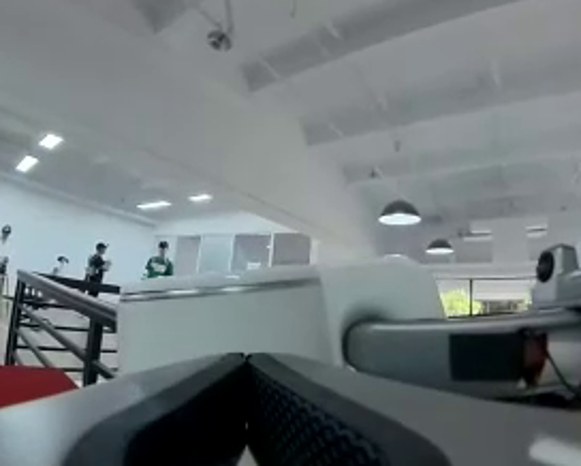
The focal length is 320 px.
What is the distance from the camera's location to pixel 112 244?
16.482 ft

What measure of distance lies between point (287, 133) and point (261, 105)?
58.9 cm

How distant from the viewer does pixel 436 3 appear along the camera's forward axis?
7.673ft

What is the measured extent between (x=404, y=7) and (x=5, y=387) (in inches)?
137.35

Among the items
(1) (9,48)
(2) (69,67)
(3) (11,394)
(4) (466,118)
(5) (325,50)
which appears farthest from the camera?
(4) (466,118)

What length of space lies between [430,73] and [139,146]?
312.8 cm

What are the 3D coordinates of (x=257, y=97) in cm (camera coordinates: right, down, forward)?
(-37.3, -165.2, 369.8)

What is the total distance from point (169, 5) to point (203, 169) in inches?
64.04

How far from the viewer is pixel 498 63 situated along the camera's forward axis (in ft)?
9.63

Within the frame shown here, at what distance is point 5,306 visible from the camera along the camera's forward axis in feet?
12.06

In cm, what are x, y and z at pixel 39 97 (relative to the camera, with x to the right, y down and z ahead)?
(-179.2, -95.5, 176.0)

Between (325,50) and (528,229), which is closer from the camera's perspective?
(325,50)

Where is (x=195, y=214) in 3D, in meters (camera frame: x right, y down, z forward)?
(-1.559, -0.283, 5.157)

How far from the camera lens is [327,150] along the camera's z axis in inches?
195.57

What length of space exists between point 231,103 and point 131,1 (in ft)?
5.12

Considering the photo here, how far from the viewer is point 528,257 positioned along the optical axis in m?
5.07

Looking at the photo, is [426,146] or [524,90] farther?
[426,146]

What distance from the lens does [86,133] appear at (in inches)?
83.58

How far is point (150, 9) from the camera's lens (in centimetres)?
233.5

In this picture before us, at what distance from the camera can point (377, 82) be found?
3.47 metres

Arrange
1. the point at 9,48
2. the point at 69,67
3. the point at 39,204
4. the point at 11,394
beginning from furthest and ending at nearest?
1. the point at 39,204
2. the point at 69,67
3. the point at 9,48
4. the point at 11,394

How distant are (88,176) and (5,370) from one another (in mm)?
4732

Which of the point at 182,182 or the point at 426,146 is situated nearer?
the point at 182,182
